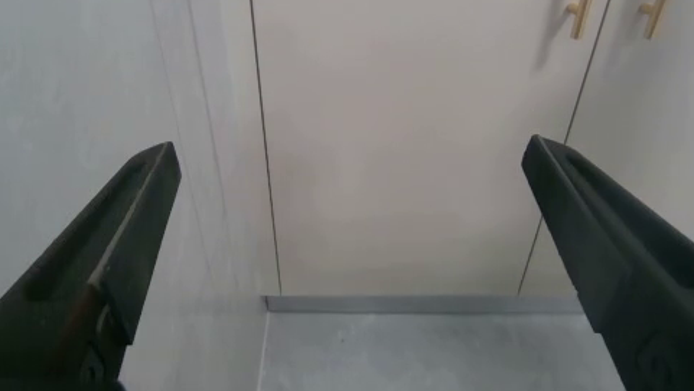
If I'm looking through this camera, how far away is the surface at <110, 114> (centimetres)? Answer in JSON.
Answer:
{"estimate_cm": 26.0}
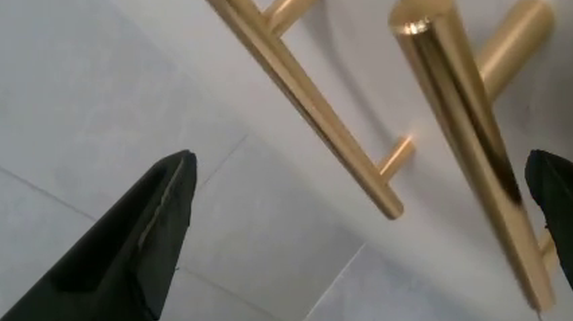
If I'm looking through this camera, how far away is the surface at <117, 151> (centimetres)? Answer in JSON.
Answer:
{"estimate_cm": 55.6}
